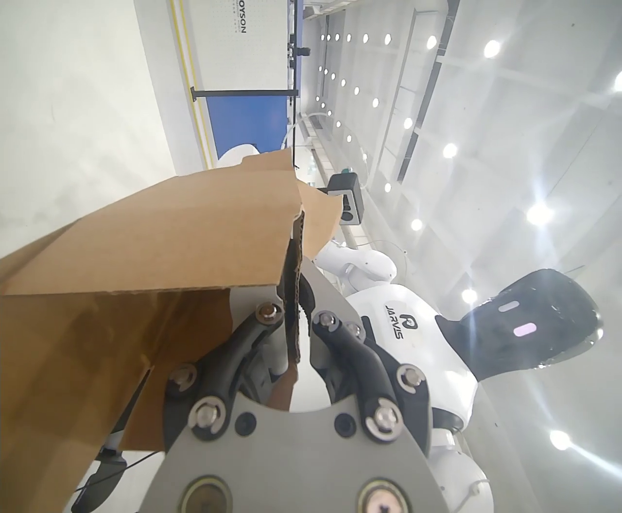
The nearer to the camera, of the point at 536,310 and the point at 289,103, is the point at 536,310.
From the viewpoint of this photo, the point at 467,479 is 0.3 m away.
The distance from the point at 536,310 to the point at 430,292 is 5.2 m.
In camera coordinates, the point at 318,150 has a depth of 7.5 m.
Measured from the camera, the point at 427,164 is 4.9 m away.
The z-distance from the camera to the point at 430,292 is 5.0 m.
